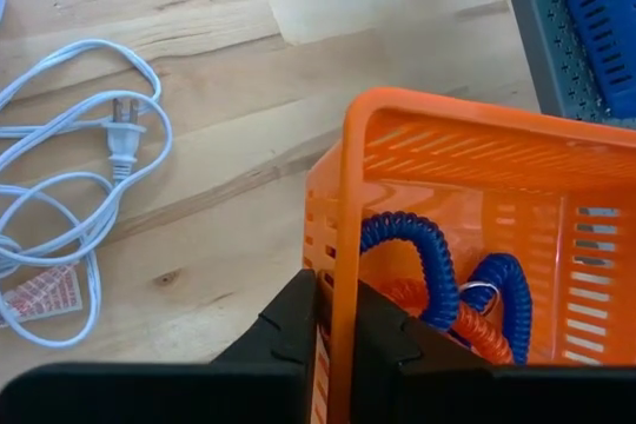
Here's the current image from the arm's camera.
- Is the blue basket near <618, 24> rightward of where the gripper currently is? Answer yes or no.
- yes
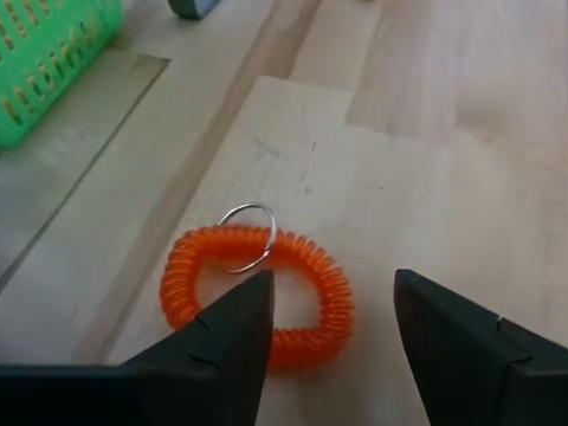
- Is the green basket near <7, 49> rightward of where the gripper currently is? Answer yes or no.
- no
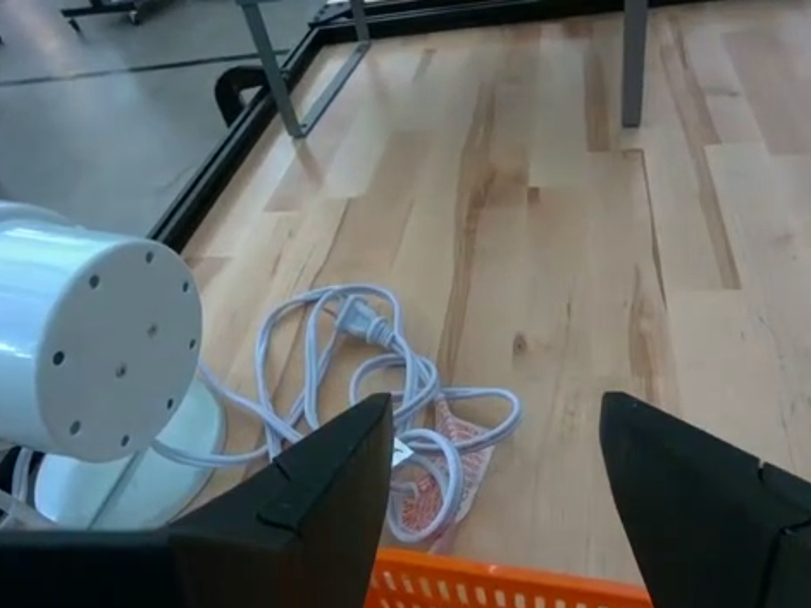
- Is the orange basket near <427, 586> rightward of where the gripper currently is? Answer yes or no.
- no
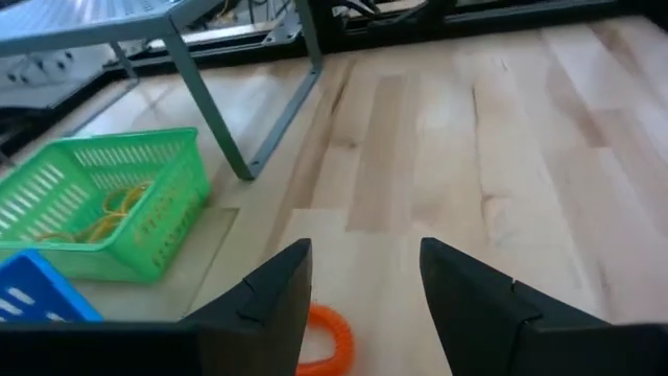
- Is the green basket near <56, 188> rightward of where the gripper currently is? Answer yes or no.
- no
